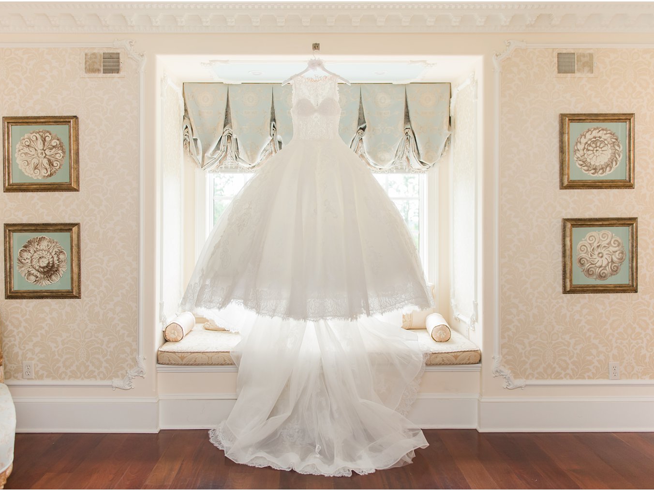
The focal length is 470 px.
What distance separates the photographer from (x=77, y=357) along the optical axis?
129 inches

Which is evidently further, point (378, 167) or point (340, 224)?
point (378, 167)

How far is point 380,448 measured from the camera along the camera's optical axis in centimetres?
284

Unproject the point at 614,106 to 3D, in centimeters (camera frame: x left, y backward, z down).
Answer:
(-201, -336, -97)

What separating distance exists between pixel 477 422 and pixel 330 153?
2145mm

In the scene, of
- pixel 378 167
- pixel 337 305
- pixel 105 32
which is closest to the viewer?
pixel 337 305

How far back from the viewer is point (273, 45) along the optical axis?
10.8 feet

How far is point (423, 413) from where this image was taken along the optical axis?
3.38 m

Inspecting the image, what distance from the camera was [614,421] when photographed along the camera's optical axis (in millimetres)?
3371

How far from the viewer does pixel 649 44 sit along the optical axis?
11.0ft

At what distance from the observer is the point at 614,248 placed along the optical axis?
3363mm

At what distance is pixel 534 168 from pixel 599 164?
0.46 meters

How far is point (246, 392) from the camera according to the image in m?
3.04

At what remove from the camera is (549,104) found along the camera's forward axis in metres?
3.34

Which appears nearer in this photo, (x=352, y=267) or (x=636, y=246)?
(x=352, y=267)

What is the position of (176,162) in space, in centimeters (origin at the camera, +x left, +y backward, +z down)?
(126, -392, -69)

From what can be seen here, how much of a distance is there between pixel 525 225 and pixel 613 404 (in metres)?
1.40

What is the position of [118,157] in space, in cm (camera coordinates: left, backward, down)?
(145, -327, -62)

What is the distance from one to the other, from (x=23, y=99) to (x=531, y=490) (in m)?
4.02

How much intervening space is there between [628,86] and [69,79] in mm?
3910

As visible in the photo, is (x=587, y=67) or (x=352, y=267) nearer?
(x=352, y=267)

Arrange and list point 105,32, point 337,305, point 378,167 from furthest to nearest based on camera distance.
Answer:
point 378,167
point 105,32
point 337,305

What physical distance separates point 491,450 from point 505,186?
176 centimetres
